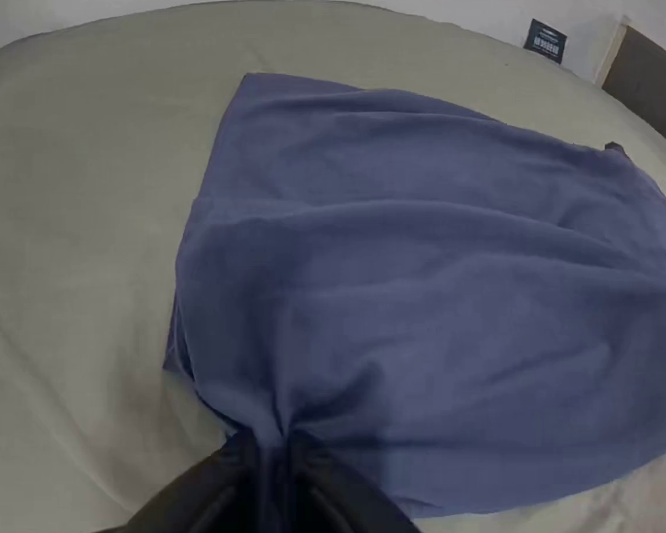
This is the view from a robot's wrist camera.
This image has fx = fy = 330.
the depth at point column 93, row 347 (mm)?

115 millimetres

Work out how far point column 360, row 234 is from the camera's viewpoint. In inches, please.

7.2 inches

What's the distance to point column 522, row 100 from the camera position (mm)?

400 millimetres

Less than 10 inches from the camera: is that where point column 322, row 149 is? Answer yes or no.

yes

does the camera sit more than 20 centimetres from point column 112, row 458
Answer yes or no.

no

